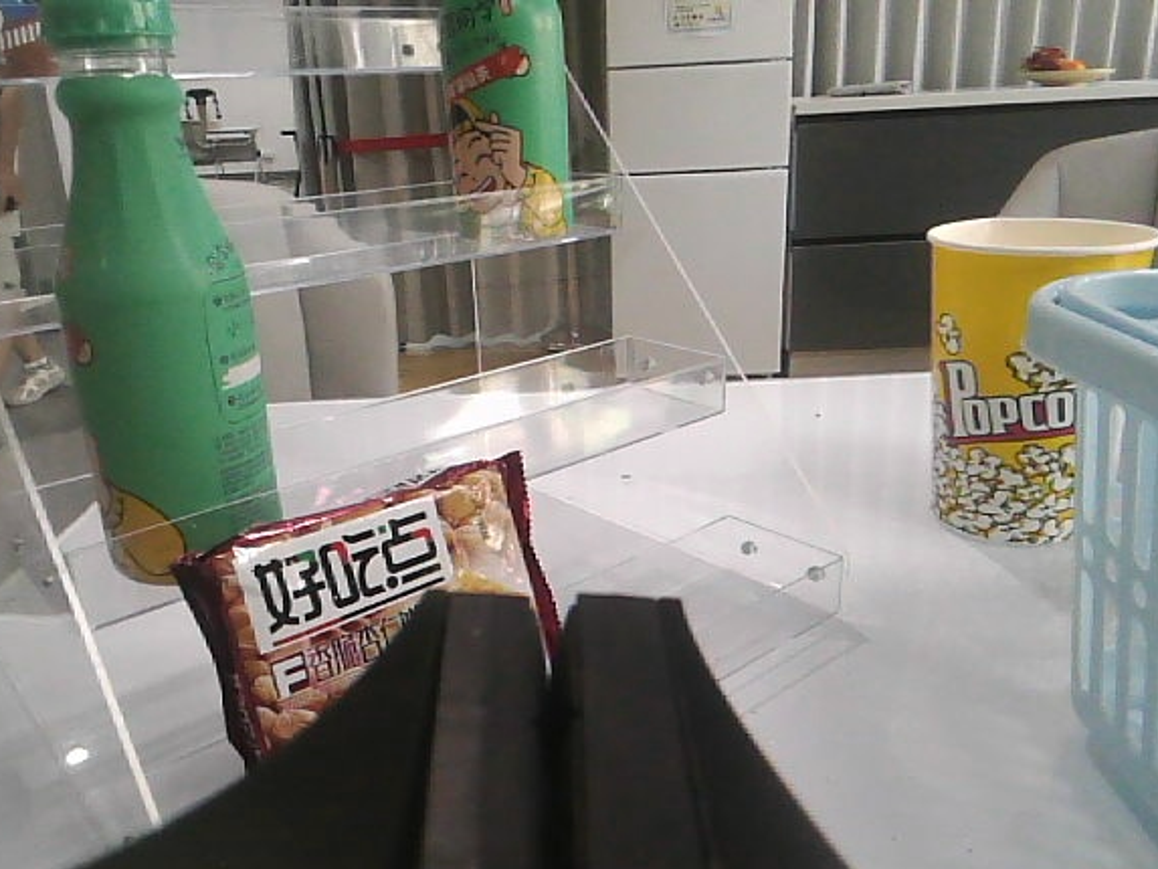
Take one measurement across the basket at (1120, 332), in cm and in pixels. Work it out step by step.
Actual size ~ 19.8 cm
Edges: (1112, 273), (1112, 781)
Apparent size = 781 - 273 = 508 px
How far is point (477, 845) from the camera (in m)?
0.074
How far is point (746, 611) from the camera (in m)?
0.535
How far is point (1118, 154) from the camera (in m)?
1.565
